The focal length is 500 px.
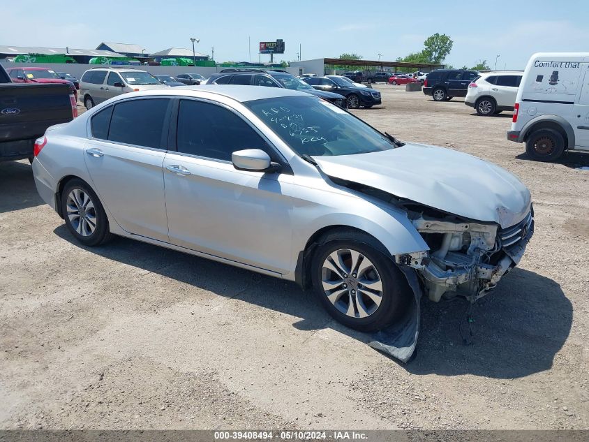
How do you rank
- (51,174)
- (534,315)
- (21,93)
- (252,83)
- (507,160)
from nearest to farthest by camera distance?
(534,315), (51,174), (21,93), (507,160), (252,83)

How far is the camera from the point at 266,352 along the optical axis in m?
3.45

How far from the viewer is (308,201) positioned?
3.67 m

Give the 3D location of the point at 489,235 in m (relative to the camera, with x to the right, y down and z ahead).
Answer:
(1.36, 0.10, 3.46)

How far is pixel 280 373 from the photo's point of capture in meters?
3.22

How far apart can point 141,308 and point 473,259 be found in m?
2.62

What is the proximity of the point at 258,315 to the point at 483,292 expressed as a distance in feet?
5.58

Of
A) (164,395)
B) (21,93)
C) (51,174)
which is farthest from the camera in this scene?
(21,93)

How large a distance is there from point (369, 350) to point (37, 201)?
5.84 m

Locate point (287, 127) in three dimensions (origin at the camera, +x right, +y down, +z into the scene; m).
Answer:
(-0.06, -0.78, 4.13)

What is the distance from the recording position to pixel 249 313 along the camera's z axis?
13.1ft

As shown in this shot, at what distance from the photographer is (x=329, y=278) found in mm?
3746

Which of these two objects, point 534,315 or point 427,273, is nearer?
point 427,273

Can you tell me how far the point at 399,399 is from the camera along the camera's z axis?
9.73 feet

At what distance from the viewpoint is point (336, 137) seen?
4.38 m

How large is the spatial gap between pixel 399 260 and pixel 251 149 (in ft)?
4.66

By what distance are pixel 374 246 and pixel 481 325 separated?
1.17 meters

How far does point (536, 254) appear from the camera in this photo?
5.23 metres

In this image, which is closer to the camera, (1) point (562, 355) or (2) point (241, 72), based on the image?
(1) point (562, 355)

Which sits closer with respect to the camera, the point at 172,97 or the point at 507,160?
the point at 172,97

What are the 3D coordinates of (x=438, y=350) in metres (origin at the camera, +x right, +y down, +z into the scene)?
(1.01, 0.91, 3.48)

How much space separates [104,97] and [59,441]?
1839 cm

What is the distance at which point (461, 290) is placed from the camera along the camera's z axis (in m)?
3.52
